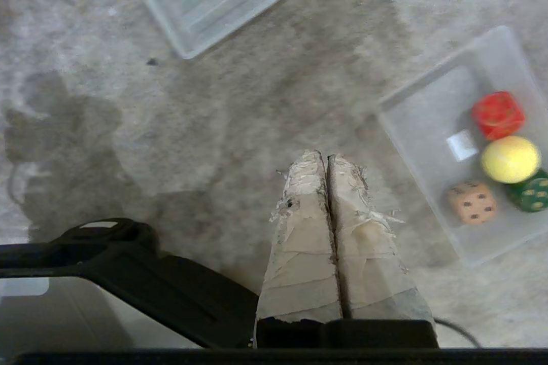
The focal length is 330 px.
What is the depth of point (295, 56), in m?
0.471
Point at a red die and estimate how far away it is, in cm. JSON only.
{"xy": [497, 113], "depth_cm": 41.9}
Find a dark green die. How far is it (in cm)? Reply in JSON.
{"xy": [533, 194], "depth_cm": 44.3}
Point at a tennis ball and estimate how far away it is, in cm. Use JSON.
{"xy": [510, 158], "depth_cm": 42.9}
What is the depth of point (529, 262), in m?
0.521
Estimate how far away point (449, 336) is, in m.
0.561
